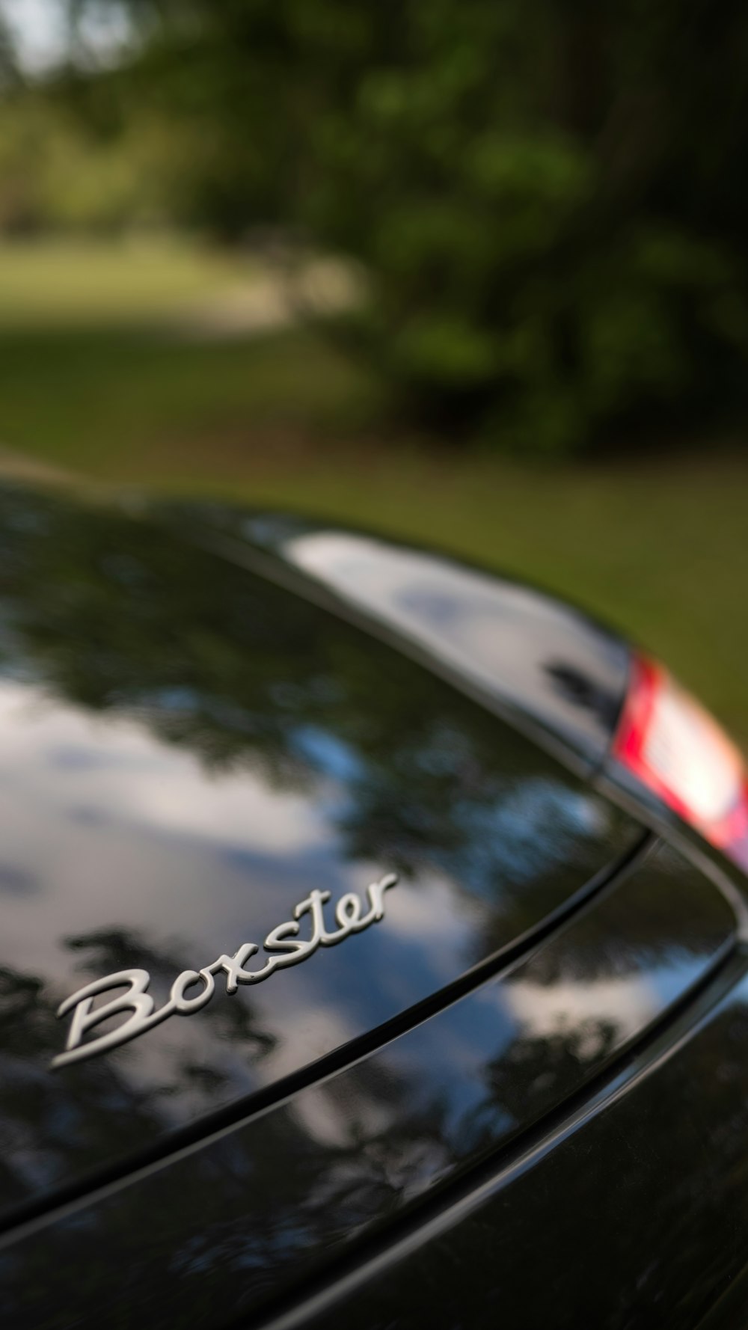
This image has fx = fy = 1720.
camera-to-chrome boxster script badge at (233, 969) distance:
74.3 cm
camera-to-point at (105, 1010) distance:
71.5 cm
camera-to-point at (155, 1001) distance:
72.3 cm
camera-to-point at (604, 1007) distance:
79.3 cm
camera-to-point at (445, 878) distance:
82.6 cm
